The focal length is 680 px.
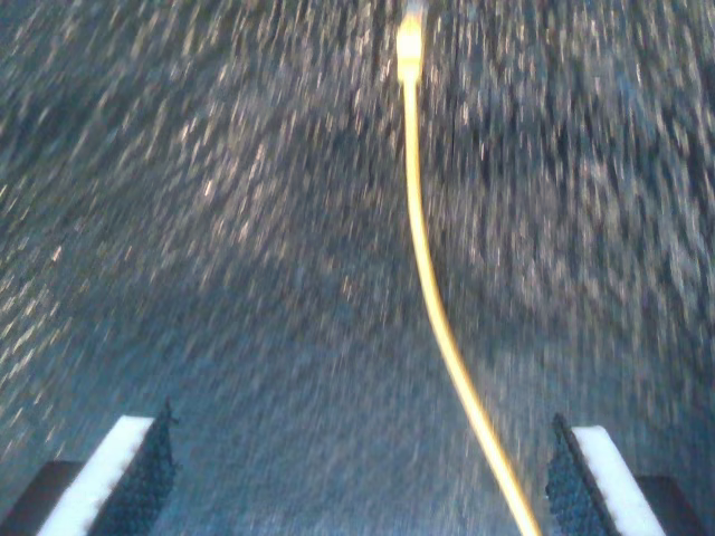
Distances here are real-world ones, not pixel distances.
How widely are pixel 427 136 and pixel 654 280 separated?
0.431 feet

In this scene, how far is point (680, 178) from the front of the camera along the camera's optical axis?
1.099 ft

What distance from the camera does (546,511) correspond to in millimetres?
330

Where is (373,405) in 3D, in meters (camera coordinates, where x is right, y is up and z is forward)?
(0.004, -0.069, 0.333)

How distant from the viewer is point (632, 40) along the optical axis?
0.336 m

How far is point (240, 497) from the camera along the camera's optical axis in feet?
1.090

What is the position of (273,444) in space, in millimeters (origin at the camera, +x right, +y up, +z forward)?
(-45, -88, 333)

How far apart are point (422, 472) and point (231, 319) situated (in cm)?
12.0

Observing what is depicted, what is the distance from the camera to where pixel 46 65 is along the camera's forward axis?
344mm

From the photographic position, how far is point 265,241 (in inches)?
13.31

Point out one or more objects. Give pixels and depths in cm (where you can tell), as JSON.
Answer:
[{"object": "plug", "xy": [411, 46], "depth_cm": 34.0}, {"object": "cable", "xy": [431, 290]}]

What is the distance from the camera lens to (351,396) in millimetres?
334

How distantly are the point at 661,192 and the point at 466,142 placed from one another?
9.8 cm

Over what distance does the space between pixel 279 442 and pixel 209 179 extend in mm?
135

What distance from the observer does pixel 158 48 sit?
0.343 metres
